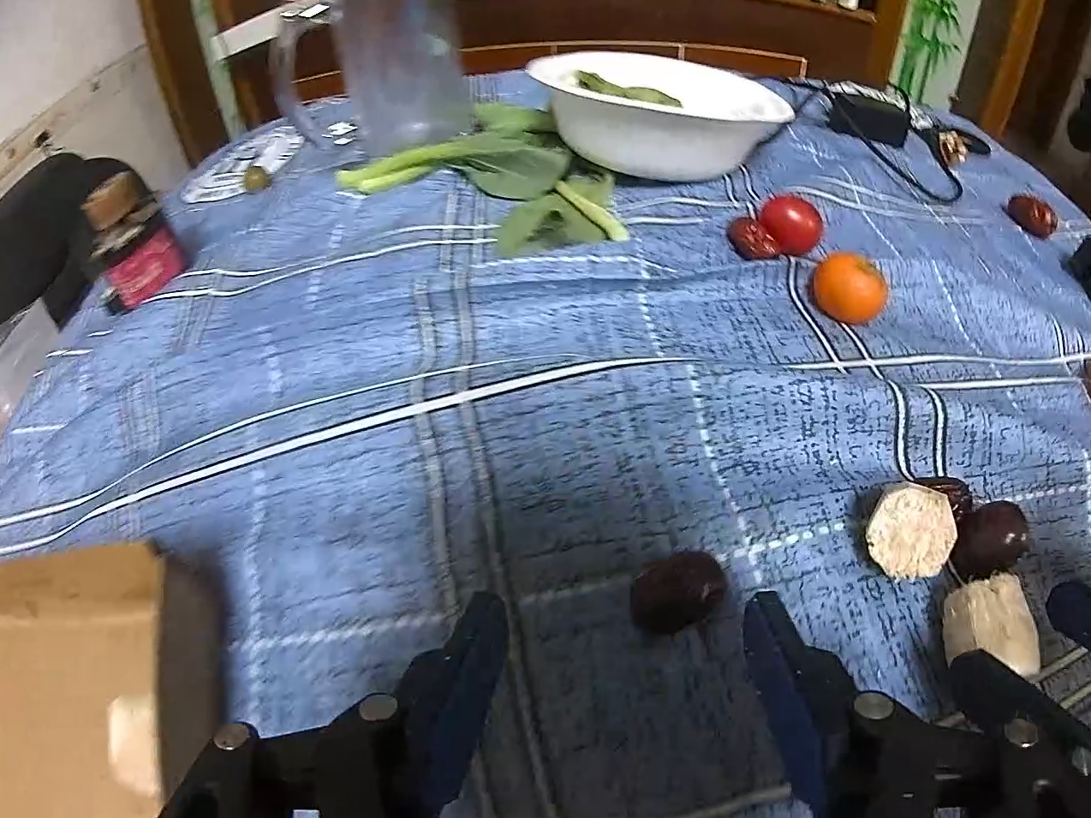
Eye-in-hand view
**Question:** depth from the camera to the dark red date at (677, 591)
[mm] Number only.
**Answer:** 128

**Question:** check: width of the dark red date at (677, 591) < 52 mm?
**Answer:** Yes

